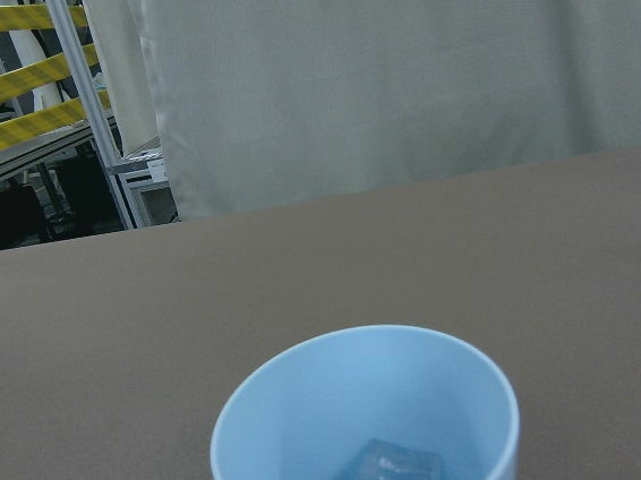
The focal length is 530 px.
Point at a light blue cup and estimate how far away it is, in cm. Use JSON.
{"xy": [415, 388], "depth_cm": 16.9}
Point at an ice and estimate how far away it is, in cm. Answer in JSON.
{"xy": [396, 477], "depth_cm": 16.8}
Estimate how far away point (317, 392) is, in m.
0.172
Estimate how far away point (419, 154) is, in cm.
109.7
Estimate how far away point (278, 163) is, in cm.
112.7
